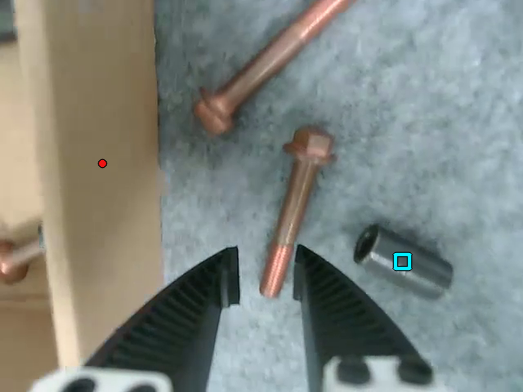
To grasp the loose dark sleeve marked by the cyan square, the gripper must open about 0.7in.
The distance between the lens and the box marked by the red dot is 4.4in.
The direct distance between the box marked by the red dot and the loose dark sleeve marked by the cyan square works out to 4.4in.
